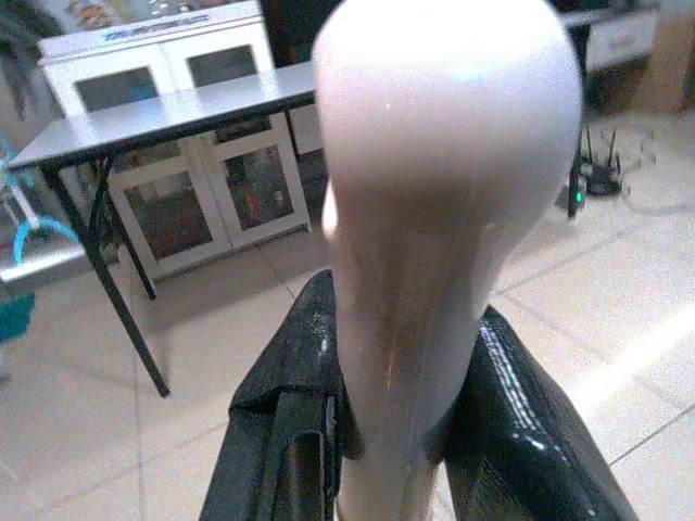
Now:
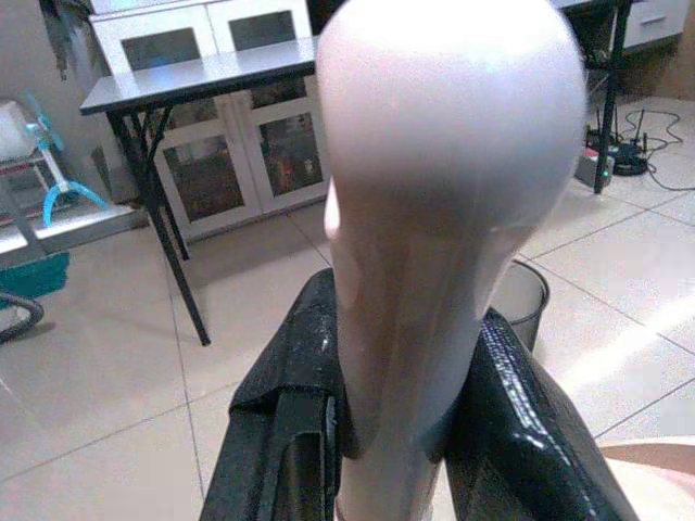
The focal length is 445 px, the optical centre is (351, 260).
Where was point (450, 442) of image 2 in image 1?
on the gripper
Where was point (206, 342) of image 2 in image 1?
[166, 393]
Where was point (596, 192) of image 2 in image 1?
[570, 217]
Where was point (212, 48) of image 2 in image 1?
[170, 86]
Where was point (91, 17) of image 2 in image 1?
[43, 60]
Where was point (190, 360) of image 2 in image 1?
[148, 415]
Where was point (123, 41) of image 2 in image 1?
[76, 83]
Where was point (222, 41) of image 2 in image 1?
[180, 79]
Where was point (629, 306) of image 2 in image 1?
[600, 343]
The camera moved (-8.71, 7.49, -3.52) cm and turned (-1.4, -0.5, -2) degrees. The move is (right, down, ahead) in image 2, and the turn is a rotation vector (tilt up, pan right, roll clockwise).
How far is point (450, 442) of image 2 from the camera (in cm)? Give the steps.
Same point in image 1: it moves with the camera, so can't triangulate
Estimated depth ≈ 7.0 cm
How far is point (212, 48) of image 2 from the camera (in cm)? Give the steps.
Same point in image 1: (170, 86)
Lens distortion: small
Without the rotation = (170, 86) rotated by (1.4, 0.5, 2) degrees = (179, 68)
Disparity in x = 179 - 212 = -33 px
Pixels from centre = 179 - 351 = -172 px
Depth = (focal length · move right - pixels from centre · move ahead) / disparity = (445 · (-8.71) - (-172) · (-3.52)) / (-33) = (-3875.95 - 605.44) / (-33) = -4481.39 / (-33) = 135.8 cm
